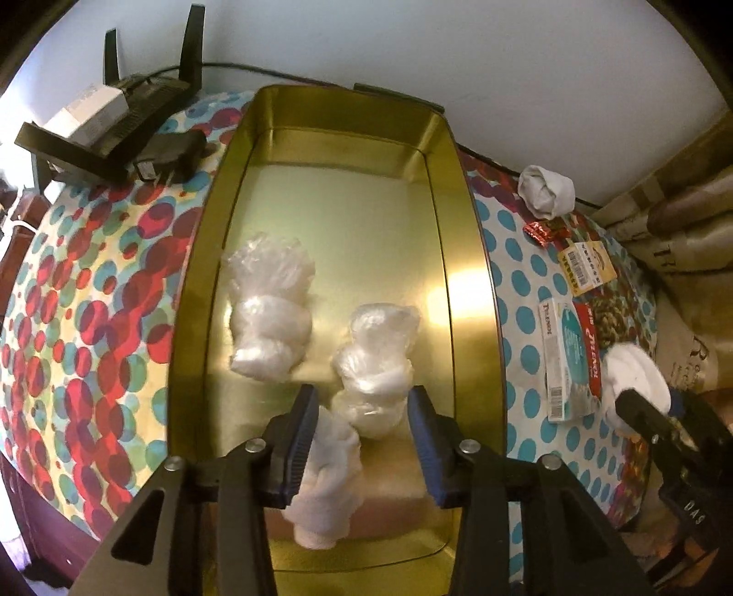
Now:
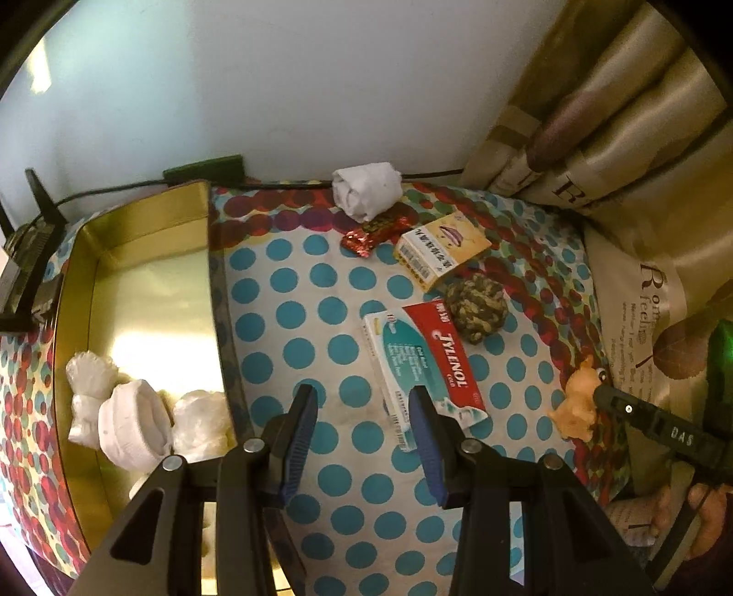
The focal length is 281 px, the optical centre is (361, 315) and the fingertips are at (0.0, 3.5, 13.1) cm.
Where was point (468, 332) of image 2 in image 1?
[601, 338]
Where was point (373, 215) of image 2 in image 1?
[553, 217]
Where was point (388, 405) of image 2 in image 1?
[549, 378]
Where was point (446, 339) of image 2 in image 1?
[592, 338]
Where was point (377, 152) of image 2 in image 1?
[543, 158]
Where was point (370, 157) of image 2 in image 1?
[536, 159]
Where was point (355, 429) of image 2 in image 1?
[526, 393]
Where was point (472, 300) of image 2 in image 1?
[614, 315]
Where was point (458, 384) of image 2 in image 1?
[594, 376]
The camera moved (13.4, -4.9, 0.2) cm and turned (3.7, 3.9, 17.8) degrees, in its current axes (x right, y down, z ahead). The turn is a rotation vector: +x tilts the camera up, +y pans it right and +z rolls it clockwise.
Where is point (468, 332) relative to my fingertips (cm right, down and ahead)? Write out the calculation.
Match in image 1: (601, 338)
Lens distortion: too large to triangulate
Depth ≈ 21.4 cm
Right of the camera ≈ 8.6 cm
Down from the camera ≈ 1.4 cm
Offset = (right, down, depth) − fingertips = (8.6, 1.4, 21.4) − (0.0, 3.5, 13.1) = (8.6, -2.1, 8.3) cm
Between the fingers? no
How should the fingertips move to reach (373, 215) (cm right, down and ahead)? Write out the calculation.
Match in image 1: (553, 217)
Lens distortion: too large to triangulate
Depth ≈ 24.6 cm
Right of the camera ≈ 1.1 cm
Down from the camera ≈ -9.1 cm
Offset = (right, down, depth) − fingertips = (1.1, -9.1, 24.6) − (0.0, 3.5, 13.1) = (1.1, -12.6, 11.5) cm
Between the fingers? no
